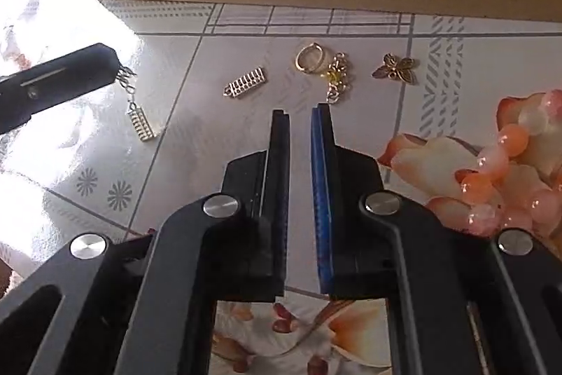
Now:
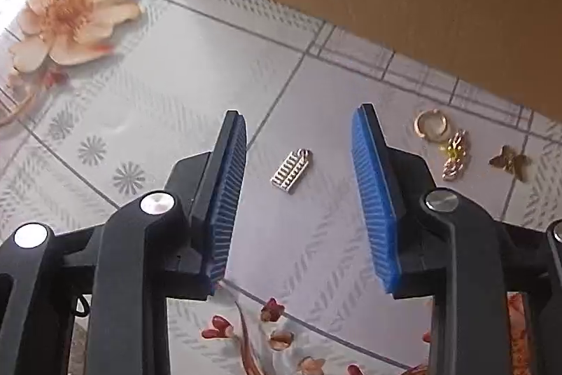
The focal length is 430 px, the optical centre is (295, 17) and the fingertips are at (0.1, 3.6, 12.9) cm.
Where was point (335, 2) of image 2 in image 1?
out of view
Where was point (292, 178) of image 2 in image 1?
[200, 145]
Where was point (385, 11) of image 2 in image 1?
out of view
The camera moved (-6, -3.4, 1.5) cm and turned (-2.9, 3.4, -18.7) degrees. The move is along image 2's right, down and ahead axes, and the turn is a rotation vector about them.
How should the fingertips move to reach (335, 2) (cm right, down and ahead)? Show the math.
In image 1: out of view, so can't triangulate
Depth ~ 17.5 cm
Right of the camera = (x - centre x) * depth / focal length = (335 - 295) * 17.5 / 430 = 1.6 cm
Down from the camera = (y - centre y) * depth / focal length = (2 - 17) * 17.5 / 430 = -0.6 cm
From the fingertips = (right, down, depth) - fingertips = (1.6, -0.6, 17.5) - (0.1, 3.6, 12.9) = (1.5, -4.2, 4.6) cm
Between the fingers? no
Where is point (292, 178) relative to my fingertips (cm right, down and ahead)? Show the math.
In image 1: (200, 145)
Lens distortion: small
Without the rotation = (200, 145) rotated by (2.9, -3.4, 18.7) degrees = (142, 83)
Disparity in x = 142 - 292 = -150 px
Pixels from centre = 142 - 295 = -153 px
Depth = (focal length * move right - pixels from centre * move ahead) / disparity = (430 * (-6) - (-153) * 1.5) / (-150) = (-2580 - (-229.5)) / (-150) = -2350.5 / (-150) = 15.7 cm
Right of the camera ~ -0.1 cm
Down from the camera ~ 6.2 cm
From the fingertips = (right, down, depth) - fingertips = (-0.1, 6.2, 15.7) - (0.1, 3.6, 12.9) = (-0.2, 2.6, 2.8) cm
Between the fingers? no
